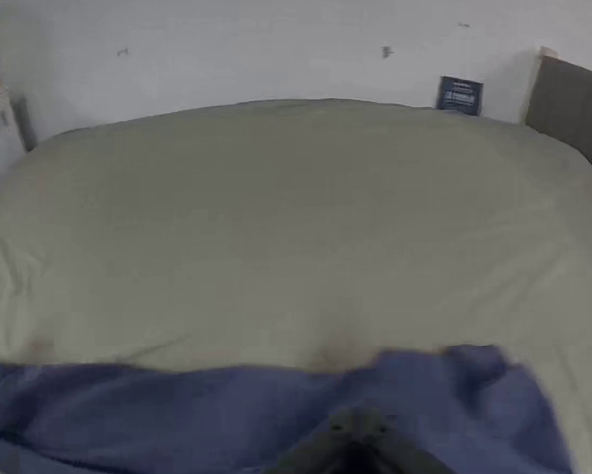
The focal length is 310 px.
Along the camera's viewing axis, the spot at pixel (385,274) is 33.8 cm out.
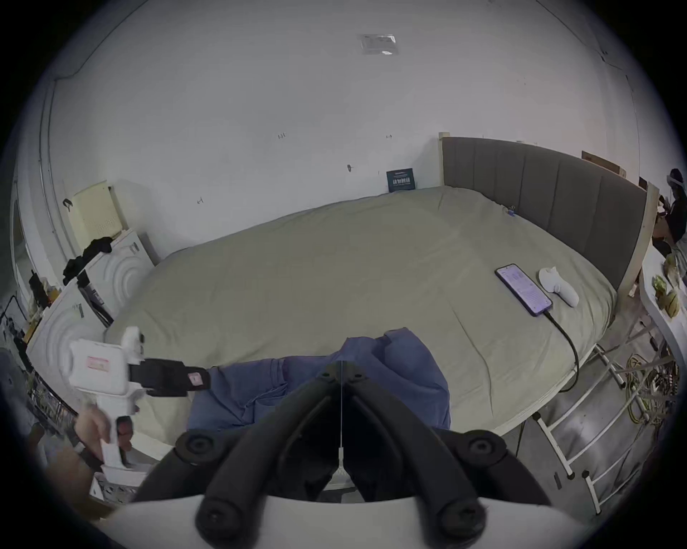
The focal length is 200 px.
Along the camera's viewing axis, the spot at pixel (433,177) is 116.1 cm out.
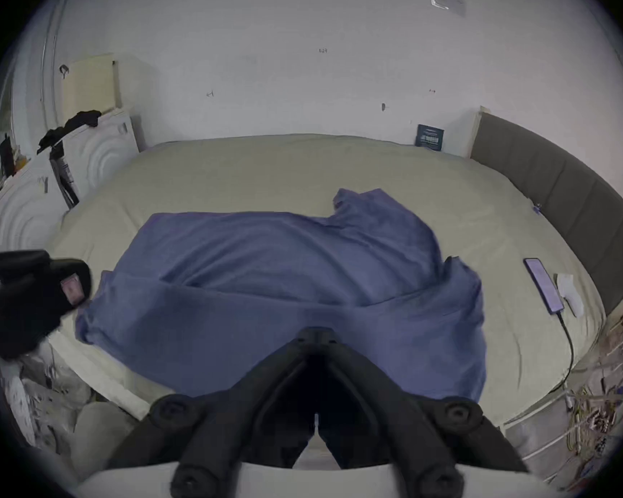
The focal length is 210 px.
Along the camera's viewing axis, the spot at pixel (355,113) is 91.7 cm out.
